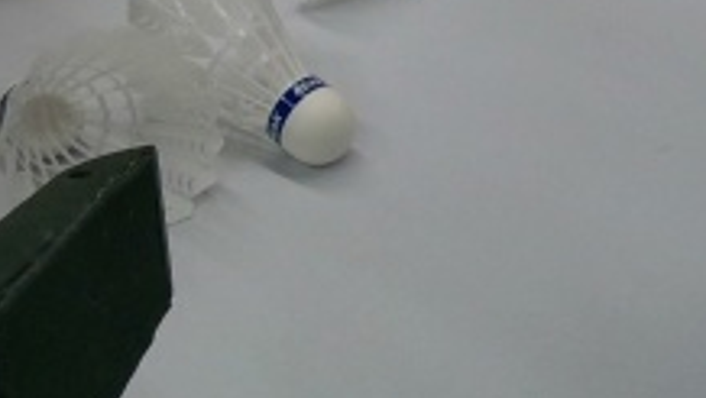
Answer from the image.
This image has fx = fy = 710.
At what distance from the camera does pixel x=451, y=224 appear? 0.214 metres
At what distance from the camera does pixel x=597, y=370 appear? 0.172 metres
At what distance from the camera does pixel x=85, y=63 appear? 0.234 metres
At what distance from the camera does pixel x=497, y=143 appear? 0.244 metres
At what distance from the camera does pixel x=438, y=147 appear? 0.243 metres
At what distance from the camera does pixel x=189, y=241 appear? 0.214 metres
